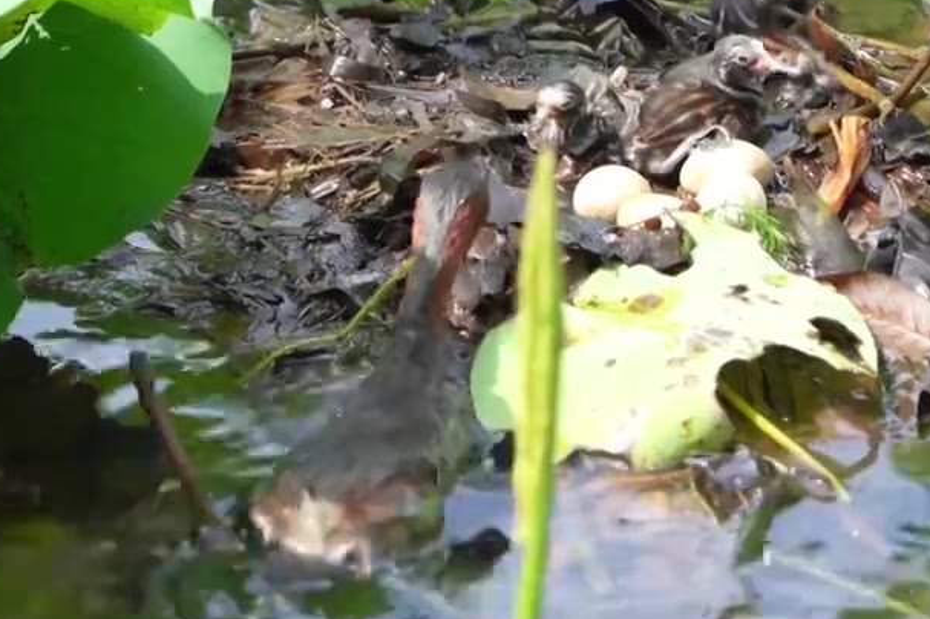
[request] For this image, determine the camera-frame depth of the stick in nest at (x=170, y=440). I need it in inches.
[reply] 42.4in.
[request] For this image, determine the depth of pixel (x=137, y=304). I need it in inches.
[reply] 48.9in.
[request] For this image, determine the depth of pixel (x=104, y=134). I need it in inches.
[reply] 46.3in.
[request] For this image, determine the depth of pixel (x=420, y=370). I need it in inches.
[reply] 45.9in.
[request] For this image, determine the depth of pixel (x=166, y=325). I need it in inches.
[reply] 48.4in.
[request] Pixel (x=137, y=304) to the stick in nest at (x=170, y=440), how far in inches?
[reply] 7.0in.
